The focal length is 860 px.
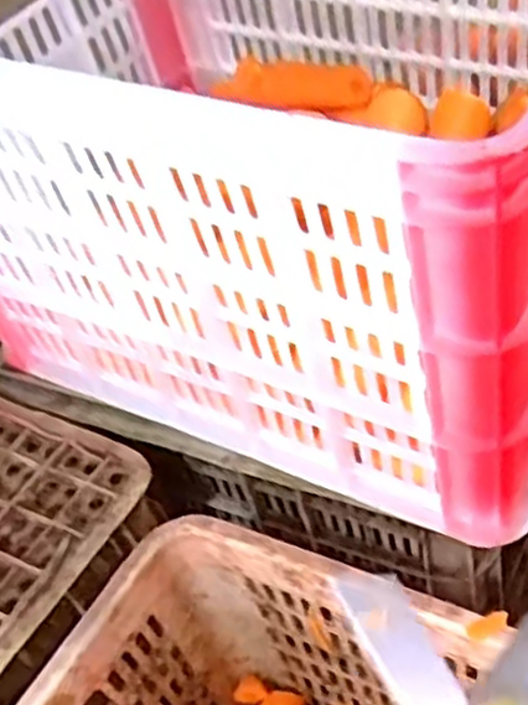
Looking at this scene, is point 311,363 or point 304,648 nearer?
point 311,363

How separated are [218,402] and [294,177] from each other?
237mm

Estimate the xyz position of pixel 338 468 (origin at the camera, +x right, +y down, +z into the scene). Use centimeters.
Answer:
(5.3, 8.3, 59.8)

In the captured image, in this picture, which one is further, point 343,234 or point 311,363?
point 311,363

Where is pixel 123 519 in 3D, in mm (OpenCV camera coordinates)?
(-105, 128, 649)

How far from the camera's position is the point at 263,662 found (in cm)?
71.1

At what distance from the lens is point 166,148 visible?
483 millimetres

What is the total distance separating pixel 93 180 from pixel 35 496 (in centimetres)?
24.8

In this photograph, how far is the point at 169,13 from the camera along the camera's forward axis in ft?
2.79

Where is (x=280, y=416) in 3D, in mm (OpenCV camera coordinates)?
(12, 47, 607)

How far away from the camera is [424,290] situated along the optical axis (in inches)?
16.86

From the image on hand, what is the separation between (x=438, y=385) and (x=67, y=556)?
30.2 centimetres

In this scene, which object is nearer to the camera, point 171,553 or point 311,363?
point 311,363

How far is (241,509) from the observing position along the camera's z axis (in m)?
0.73

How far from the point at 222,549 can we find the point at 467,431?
0.675 feet

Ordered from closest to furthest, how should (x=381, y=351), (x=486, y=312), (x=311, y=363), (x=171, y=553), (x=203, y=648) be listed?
(x=486, y=312), (x=381, y=351), (x=311, y=363), (x=171, y=553), (x=203, y=648)

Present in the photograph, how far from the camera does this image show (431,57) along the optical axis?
0.72 meters

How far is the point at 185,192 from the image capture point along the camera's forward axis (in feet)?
1.66

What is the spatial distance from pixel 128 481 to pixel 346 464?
6.73 inches

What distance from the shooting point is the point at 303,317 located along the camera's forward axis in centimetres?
51.6

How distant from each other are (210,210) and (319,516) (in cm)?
28.4

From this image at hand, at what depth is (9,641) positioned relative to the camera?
572 mm

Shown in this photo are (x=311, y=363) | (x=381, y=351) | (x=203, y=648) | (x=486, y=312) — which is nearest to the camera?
(x=486, y=312)
